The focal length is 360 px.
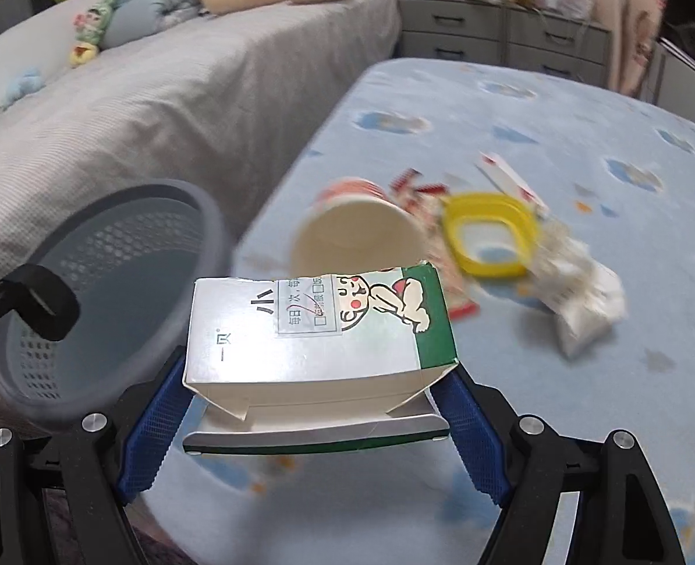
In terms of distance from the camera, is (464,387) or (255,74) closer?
(464,387)

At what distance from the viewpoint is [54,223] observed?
326mm

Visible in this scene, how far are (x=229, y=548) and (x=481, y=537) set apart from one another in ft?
0.408

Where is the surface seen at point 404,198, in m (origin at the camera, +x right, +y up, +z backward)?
(0.040, 0.057, -0.240)

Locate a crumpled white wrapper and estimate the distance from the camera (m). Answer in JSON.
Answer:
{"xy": [581, 299], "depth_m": 0.174}

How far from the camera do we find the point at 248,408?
98 millimetres

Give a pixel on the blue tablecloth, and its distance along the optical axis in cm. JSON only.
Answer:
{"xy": [575, 130], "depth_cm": 35.1}

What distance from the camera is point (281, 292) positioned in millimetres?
109

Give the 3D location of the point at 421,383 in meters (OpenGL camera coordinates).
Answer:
(0.022, -0.029, -0.100)

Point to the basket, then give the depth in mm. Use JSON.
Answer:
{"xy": [110, 275], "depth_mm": 371}

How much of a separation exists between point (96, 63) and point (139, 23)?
33.6 centimetres

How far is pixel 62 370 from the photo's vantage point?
0.964 feet

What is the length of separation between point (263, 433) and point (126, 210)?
35.2 cm

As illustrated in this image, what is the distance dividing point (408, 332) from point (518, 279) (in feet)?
0.530

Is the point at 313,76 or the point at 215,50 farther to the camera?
the point at 313,76

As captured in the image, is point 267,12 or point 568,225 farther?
point 267,12

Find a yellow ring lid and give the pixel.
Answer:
(488, 235)

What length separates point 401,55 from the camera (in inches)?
52.44

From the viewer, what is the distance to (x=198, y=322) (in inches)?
3.96

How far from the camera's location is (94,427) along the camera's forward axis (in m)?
0.063

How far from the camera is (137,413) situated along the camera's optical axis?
0.237 feet
